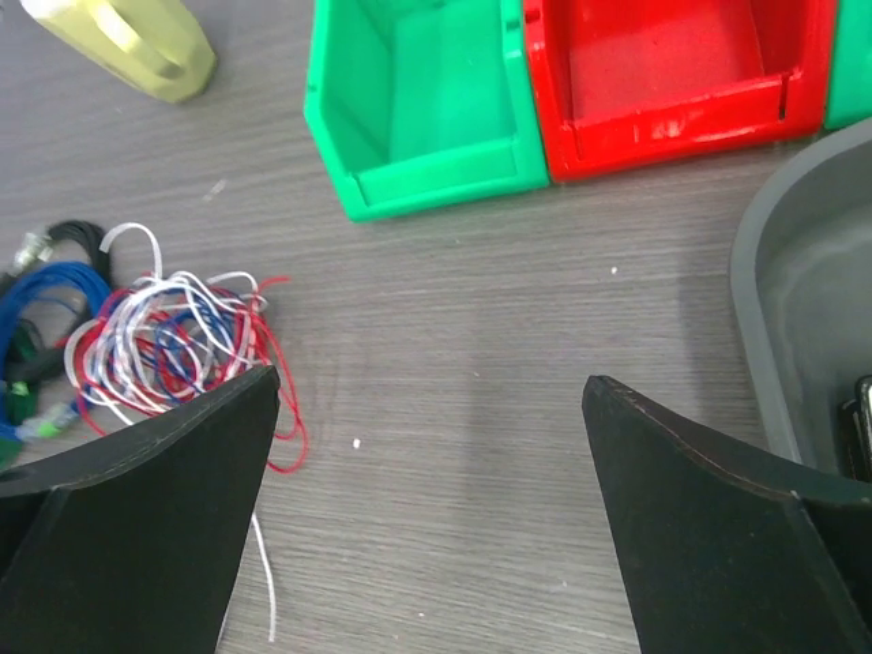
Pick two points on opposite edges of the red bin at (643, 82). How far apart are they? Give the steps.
True size: about 12.1 cm
Edge pixels: (534, 90), (826, 90)
Size in pixels = 826 - 534 = 292 px
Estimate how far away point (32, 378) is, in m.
0.423
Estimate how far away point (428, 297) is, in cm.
31.7
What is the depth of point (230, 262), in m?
0.387
